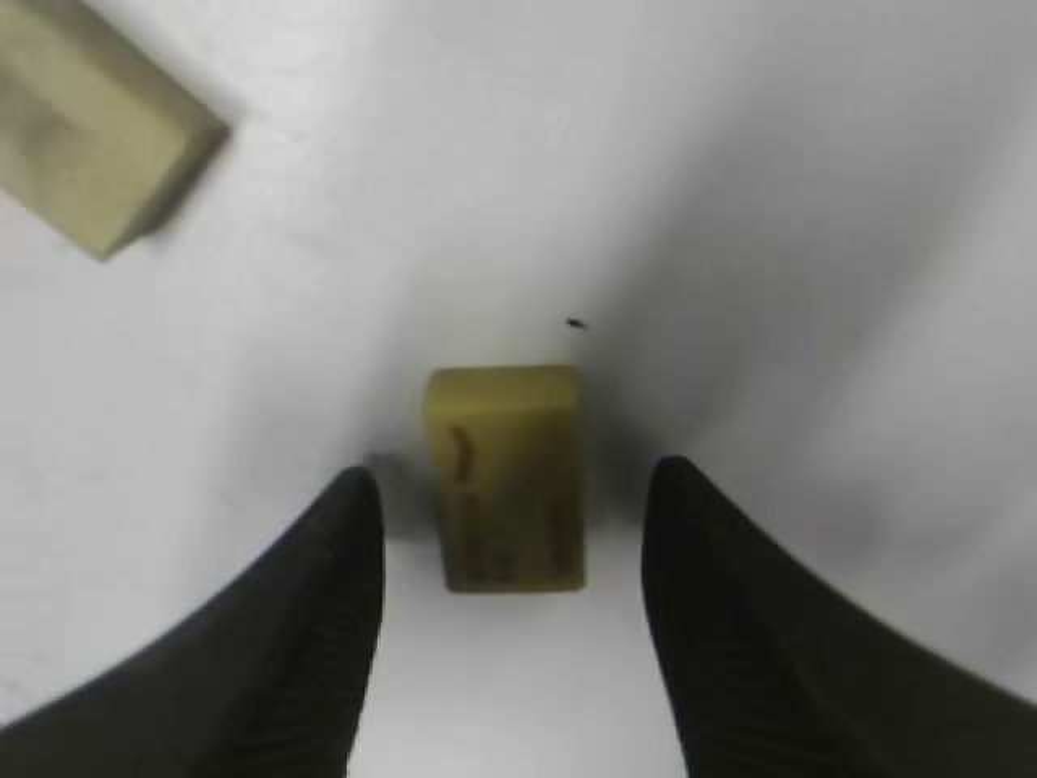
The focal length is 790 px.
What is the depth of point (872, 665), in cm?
7.0
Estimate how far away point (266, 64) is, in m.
0.09
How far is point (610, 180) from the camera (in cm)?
9.8
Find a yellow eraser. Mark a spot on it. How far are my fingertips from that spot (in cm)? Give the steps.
Where the fingertips would meet: at (514, 525), depth ≈ 12.1 cm
Yellow eraser: at (102, 136), depth ≈ 8.7 cm
Ahead = object depth - fingertip depth = 8.7 - 12.1 = -3.4 cm
Right of the fingertips ≈ -4.4 cm
Down from the fingertips ≈ -4.9 cm
Distance = √(ahead² + right² + down²) = √((-3.4)² + (-4.4)² + (-4.9)²) = 7.4 cm
